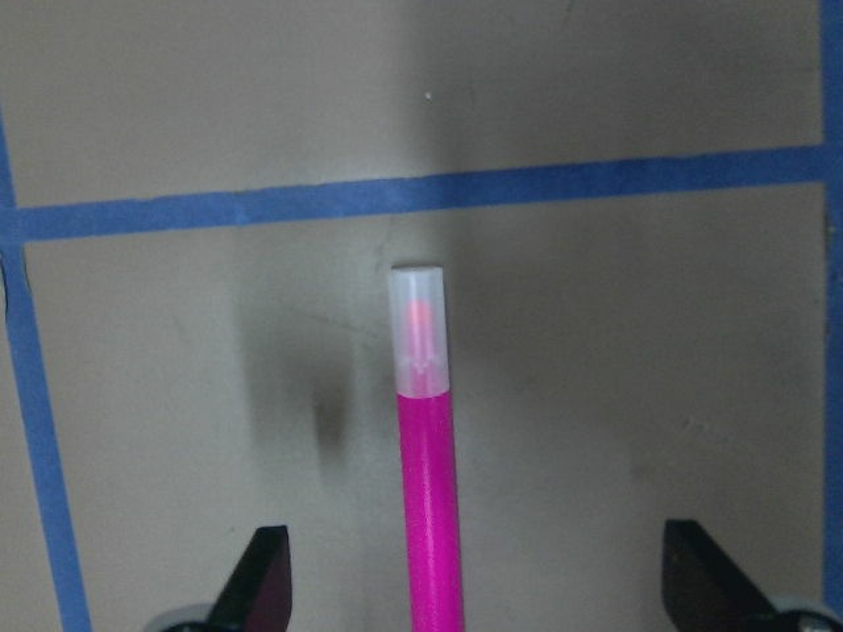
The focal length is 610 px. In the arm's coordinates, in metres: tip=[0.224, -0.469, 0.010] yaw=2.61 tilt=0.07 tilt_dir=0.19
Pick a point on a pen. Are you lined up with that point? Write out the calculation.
Pen: pixel (434, 515)
Where the gripper would land: (470, 500)
Gap right in the picture ≈ -0.010 m
Gap up in the picture ≈ -0.002 m
Picture right, in the arm's axes = (cos(yaw), sin(yaw)) = (cos(2.61), sin(2.61)) = (-0.862, 0.507)
Picture up, in the arm's axes = (-sin(yaw), cos(yaw)) = (-0.507, -0.862)
Move = gap right × picture right + gap up × picture up = -0.010 × (-0.862, 0.507) + (-0.002) × (-0.507, -0.862) = (0.010, -0.003) m
Target = tip + move = (0.224, -0.469) + (0.010, -0.003) = (0.234, -0.472) m
Distance to move = √(0.010² + (-0.003)²) = 0.010 m
Lined up (within 0.02 m)? 0.010 < 0.02, so yes
